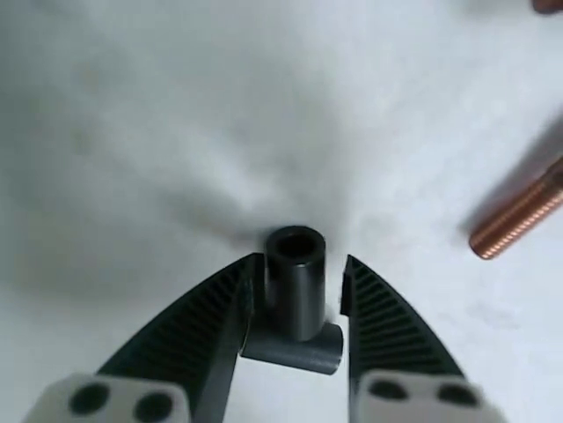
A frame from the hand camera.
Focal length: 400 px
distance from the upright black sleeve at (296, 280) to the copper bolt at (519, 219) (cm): 6
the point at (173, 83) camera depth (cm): 10
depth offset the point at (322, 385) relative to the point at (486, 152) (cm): 6
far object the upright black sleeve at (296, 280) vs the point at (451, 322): point at (451, 322)
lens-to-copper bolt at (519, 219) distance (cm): 11
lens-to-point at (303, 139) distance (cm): 10
